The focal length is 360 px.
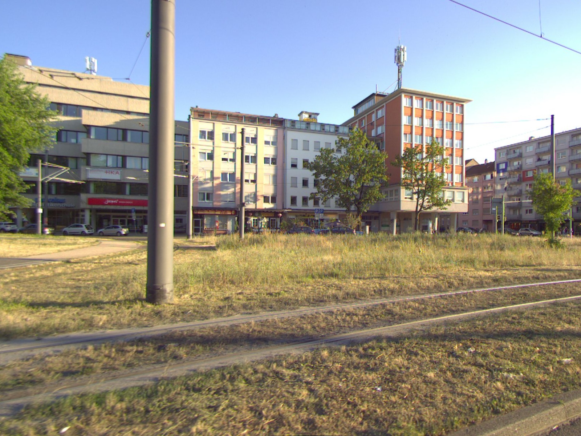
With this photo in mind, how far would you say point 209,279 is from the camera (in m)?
9.19

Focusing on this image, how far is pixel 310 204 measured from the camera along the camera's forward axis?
193 ft

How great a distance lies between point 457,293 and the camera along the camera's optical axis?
720 centimetres

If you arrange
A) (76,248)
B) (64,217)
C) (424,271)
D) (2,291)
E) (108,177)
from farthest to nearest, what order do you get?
(64,217) → (108,177) → (76,248) → (424,271) → (2,291)

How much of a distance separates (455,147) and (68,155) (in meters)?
63.1

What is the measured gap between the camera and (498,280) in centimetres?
884

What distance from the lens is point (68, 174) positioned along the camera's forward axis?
57823 millimetres

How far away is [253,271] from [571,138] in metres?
85.1

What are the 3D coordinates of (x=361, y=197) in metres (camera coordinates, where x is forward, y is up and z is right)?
(49.07, 2.69, 9.94)

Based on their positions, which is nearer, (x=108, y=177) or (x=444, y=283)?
(x=444, y=283)

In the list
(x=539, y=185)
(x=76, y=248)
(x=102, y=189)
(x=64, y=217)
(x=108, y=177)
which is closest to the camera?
(x=76, y=248)

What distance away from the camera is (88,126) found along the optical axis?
55.1 metres

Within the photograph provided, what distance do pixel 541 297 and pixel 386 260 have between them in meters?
6.21

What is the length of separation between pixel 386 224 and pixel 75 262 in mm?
55784

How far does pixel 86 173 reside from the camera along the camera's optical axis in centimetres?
5438

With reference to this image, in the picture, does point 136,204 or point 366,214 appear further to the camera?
point 366,214

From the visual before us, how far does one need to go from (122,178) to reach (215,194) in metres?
14.3

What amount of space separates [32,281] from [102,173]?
2028 inches

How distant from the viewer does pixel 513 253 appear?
14.6 m

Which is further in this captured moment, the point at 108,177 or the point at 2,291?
the point at 108,177

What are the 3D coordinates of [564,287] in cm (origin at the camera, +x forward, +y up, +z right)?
(776, -152, 626)

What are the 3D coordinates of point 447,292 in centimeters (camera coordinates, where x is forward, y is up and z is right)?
(731, -151, 330)

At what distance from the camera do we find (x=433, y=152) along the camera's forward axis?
49.6 m
